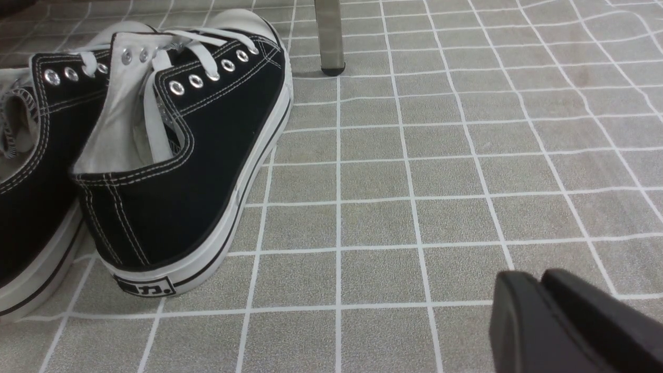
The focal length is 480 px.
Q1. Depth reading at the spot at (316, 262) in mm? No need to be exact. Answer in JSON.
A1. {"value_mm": 279}

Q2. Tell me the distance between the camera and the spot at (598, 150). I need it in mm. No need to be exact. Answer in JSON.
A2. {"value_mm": 334}

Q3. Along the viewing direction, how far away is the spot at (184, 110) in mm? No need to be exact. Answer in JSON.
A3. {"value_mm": 295}

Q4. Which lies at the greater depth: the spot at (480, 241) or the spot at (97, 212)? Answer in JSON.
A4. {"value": "spot at (480, 241)"}

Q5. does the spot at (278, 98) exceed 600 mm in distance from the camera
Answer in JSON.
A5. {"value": false}

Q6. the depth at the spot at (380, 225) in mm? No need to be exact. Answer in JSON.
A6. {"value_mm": 296}

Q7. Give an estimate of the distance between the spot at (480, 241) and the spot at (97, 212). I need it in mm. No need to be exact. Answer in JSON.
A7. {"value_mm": 206}

